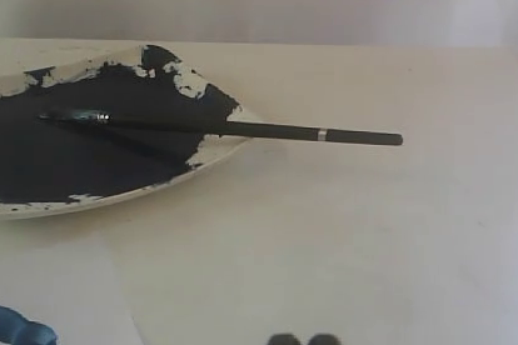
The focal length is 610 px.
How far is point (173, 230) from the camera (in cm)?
42.4
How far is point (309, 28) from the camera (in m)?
0.794
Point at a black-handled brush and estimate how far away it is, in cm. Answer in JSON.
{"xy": [75, 116], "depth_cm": 53.9}
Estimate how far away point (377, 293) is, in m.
0.378
